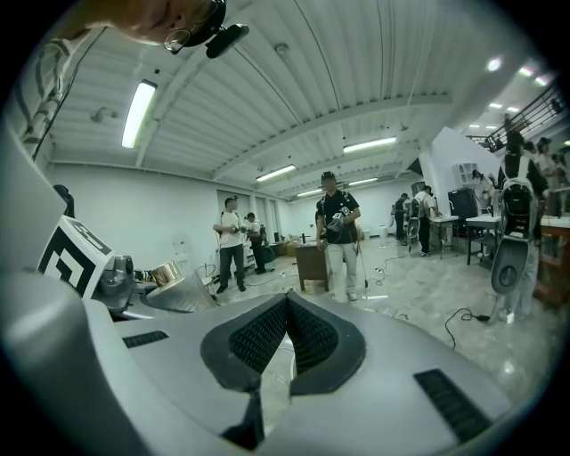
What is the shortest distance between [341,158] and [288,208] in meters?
3.128

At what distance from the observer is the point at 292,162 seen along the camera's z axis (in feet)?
11.576

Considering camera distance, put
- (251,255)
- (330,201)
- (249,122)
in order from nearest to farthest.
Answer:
1. (330,201)
2. (249,122)
3. (251,255)

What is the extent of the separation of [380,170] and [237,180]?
503.7 cm

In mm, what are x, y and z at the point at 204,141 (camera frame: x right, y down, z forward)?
(-1493, -1589, 2014)

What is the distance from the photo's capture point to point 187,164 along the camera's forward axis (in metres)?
2.554

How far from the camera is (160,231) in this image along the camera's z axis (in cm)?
230.3

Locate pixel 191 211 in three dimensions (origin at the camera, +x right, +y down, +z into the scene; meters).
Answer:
(-2.358, -0.400, 2.957)

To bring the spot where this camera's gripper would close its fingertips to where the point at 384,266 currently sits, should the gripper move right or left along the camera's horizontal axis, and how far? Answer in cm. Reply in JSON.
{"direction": "right", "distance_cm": 195.1}

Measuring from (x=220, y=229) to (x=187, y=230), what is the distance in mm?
1312

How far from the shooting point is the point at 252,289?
237.3cm

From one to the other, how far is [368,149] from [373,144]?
0.983m

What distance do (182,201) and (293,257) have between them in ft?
12.053

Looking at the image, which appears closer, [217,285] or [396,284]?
[396,284]

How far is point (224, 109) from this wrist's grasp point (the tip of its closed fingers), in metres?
2.390

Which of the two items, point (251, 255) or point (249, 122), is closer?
point (249, 122)

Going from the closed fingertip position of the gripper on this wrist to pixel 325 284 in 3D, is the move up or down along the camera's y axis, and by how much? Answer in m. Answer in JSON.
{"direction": "down", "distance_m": 0.798}

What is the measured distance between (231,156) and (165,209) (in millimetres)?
1924

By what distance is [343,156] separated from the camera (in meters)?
3.389

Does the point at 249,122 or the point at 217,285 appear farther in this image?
the point at 217,285

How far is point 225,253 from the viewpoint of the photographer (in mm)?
2398

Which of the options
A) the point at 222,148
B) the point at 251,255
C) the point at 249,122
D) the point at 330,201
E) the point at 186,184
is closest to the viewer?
the point at 330,201

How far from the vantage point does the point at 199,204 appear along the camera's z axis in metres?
3.172

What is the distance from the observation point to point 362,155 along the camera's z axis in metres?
3.141

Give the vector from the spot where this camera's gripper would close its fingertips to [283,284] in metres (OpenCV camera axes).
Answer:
(-0.031, 1.017, 2.315)

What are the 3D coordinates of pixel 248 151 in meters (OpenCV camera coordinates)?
(-0.776, -1.600, 2.585)

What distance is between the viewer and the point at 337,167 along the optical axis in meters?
4.167
